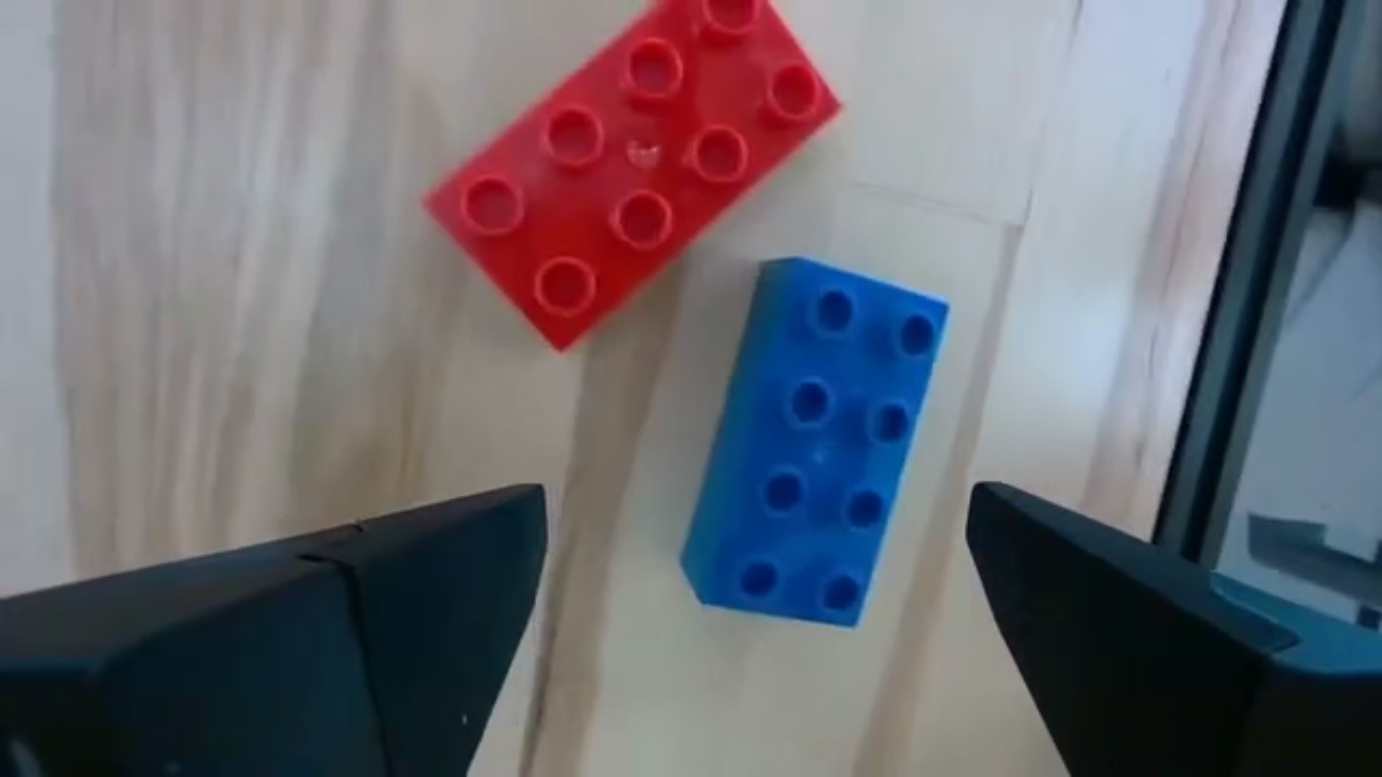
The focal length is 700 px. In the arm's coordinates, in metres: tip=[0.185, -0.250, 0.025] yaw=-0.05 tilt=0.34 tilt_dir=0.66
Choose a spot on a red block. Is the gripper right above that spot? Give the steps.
Red block: pixel (633, 160)
Where the gripper would land: (725, 485)
Gap right in the picture ≈ -0.017 m
Gap up in the picture ≈ 0.056 m
Picture right, in the arm's axes = (cos(yaw), sin(yaw)) = (cos(-0.05), sin(-0.05)) = (0.999, -0.050)
Picture up, in the arm's axes = (-sin(yaw), cos(yaw)) = (0.050, 0.999)
Move = gap right × picture right + gap up × picture up = -0.017 × (0.999, -0.050) + 0.056 × (0.050, 0.999) = (-0.014, 0.057) m
Goal = tip + move = (0.185, -0.250) + (-0.014, 0.057) = (0.171, -0.193) m
Distance to move = √((-0.014)² + 0.057²) = 0.059 m
Lined up (within 0.02 m)? 0.059 ≥ 0.02, so no
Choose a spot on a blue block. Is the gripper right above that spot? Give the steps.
Blue block: pixel (817, 441)
Where the gripper would land: (725, 485)
Gap right in the picture ≈ 0.017 m
Gap up in the picture ≈ 0.008 m
Picture right, in the arm's axes = (cos(yaw), sin(yaw)) = (cos(-0.05), sin(-0.05)) = (0.999, -0.050)
Picture up, in the arm's axes = (-sin(yaw), cos(yaw)) = (0.050, 0.999)
Move = gap right × picture right + gap up × picture up = 0.017 × (0.999, -0.050) + 0.008 × (0.050, 0.999) = (0.017, 0.007) m
Goal = tip + move = (0.185, -0.250) + (0.017, 0.007) = (0.202, -0.243) m
Distance to move = √(0.017² + 0.007²) = 0.018 m
Lined up (within 0.02 m)? 0.018 < 0.02, so yes
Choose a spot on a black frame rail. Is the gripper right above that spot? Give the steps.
Black frame rail: pixel (1275, 324)
Where the gripper would land: (725, 485)
Gap right in the picture ≈ 0.150 m
Gap up in the picture ≈ 0.027 m
Picture right, in the arm's axes = (cos(yaw), sin(yaw)) = (cos(-0.05), sin(-0.05)) = (0.999, -0.050)
Picture up, in the arm's axes = (-sin(yaw), cos(yaw)) = (0.050, 0.999)
Move = gap right × picture right + gap up × picture up = 0.150 × (0.999, -0.050) + 0.027 × (0.050, 0.999) = (0.151, 0.019) m
Goal = tip + move = (0.185, -0.250) + (0.151, 0.019) = (0.336, -0.231) m
Distance to move = √(0.151² + 0.019²) = 0.152 m
Lined up (within 0.02 m)? 0.152 ≥ 0.02, so no
